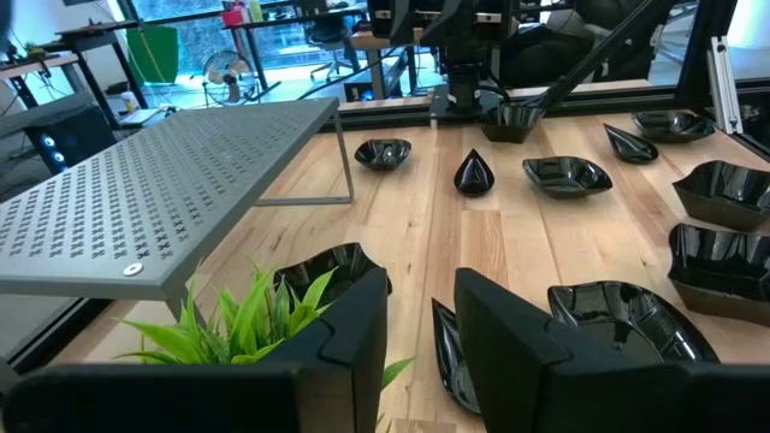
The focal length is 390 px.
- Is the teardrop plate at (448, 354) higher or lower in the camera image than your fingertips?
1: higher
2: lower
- 2
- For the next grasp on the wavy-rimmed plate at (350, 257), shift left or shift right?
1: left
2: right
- 1
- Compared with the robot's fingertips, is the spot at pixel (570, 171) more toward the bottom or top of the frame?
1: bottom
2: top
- 2
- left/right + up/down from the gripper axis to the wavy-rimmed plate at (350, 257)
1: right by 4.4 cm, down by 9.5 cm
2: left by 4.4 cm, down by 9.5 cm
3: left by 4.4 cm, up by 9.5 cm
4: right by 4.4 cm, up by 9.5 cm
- 2
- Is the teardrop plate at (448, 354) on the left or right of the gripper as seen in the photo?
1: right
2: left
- 1
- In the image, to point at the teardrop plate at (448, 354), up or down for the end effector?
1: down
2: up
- 1
